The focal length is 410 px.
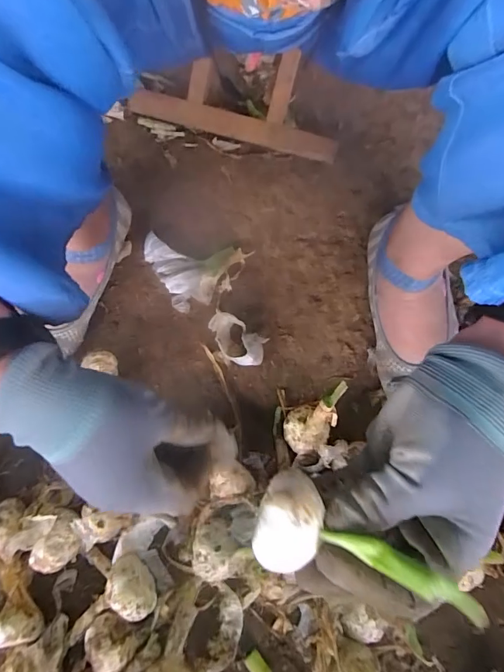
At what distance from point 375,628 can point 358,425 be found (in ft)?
0.601

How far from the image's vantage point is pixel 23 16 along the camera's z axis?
0.398 ft

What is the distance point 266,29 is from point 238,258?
9.56 inches

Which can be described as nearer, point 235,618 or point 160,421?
point 160,421

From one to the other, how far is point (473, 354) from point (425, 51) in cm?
16.1

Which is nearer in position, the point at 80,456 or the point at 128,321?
the point at 80,456

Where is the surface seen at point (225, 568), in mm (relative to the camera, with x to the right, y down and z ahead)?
(-23, 208, 365)

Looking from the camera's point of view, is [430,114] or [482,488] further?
[430,114]

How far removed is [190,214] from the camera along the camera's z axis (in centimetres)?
52.9

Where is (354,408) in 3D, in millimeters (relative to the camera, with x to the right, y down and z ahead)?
(115, 82, 459)

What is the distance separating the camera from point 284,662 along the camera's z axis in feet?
1.240

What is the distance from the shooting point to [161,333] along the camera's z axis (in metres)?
0.482

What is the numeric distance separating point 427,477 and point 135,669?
1.072ft

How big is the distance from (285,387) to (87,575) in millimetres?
270

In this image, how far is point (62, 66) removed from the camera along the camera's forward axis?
14.7 cm

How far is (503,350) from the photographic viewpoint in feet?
0.700

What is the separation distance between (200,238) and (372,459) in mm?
368

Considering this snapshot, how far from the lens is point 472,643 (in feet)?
1.253

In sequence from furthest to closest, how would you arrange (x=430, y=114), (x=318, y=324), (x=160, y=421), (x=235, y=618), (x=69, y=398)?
(x=430, y=114) → (x=318, y=324) → (x=235, y=618) → (x=160, y=421) → (x=69, y=398)

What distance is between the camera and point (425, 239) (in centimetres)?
36.6

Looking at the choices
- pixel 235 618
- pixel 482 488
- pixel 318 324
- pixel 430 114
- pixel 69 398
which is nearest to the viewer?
pixel 482 488

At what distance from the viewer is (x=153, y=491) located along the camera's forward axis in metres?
0.239

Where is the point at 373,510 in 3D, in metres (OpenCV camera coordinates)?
(0.061, 0.087, 0.204)
